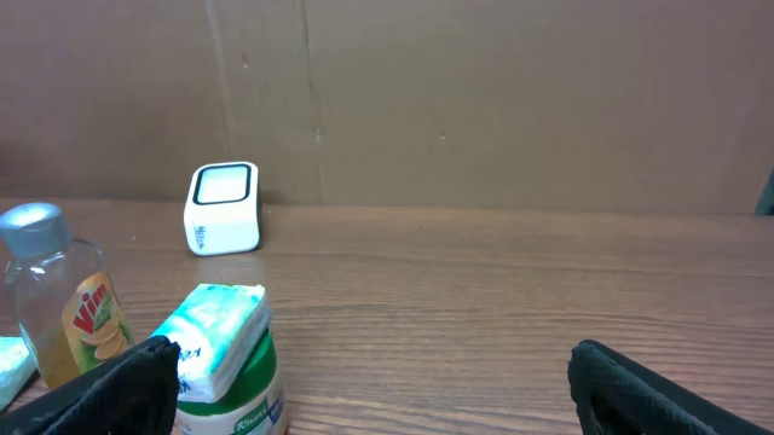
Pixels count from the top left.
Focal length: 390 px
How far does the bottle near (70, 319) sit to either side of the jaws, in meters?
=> 0.206 left
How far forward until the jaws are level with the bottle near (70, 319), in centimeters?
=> 13.0
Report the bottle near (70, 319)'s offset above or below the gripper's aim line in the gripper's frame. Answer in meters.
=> 0.097 down
